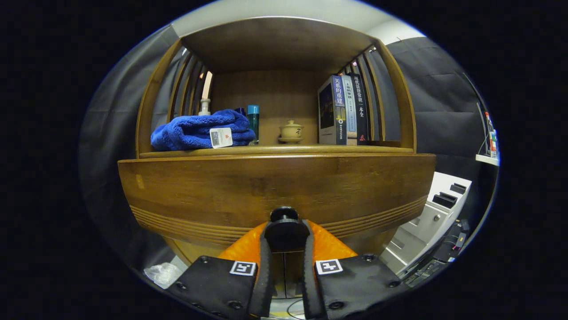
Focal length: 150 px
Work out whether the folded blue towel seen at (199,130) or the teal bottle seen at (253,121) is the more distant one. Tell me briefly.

The teal bottle sits farther back.

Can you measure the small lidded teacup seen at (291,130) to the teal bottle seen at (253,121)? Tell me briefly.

That's roughly 5.3 inches.

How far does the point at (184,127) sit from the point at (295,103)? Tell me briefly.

About 19.5 inches.

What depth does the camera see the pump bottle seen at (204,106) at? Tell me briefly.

Its depth is about 16.5 inches.

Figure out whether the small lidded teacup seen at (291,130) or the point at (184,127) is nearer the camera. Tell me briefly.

I'd say the point at (184,127).

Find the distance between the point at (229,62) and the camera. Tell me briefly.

16.3 inches, roughly.

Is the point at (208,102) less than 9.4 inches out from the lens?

Nope.

